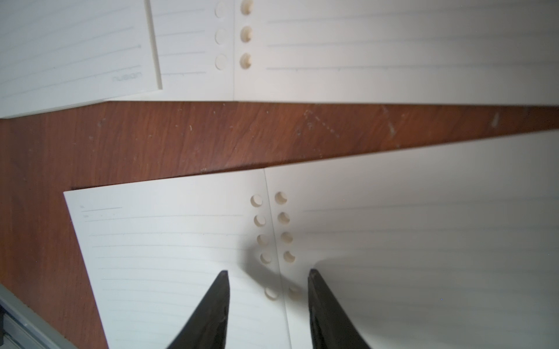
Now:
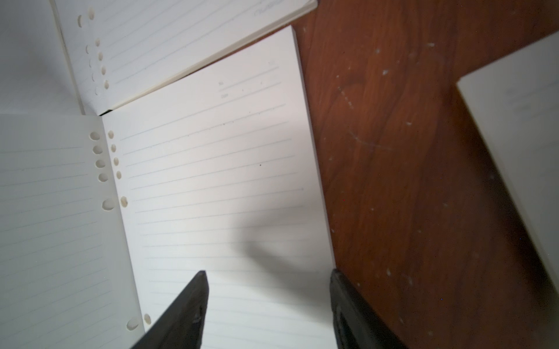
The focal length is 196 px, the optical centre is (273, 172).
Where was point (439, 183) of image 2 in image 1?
out of view
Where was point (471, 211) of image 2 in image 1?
out of view
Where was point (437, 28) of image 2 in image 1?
out of view
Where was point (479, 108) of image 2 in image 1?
out of view
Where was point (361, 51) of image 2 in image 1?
out of view
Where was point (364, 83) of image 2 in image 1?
out of view
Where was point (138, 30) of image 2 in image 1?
out of view
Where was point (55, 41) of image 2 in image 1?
out of view
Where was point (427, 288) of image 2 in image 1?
out of view
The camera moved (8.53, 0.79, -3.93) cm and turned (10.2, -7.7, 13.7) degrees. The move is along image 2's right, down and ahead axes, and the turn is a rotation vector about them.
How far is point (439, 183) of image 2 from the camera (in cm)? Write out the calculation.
Match in image 1: out of view, so can't triangulate
Depth ≈ 7.9 cm
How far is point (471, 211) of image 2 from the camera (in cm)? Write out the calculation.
Match in image 1: out of view, so can't triangulate
Depth ≈ 7.7 cm
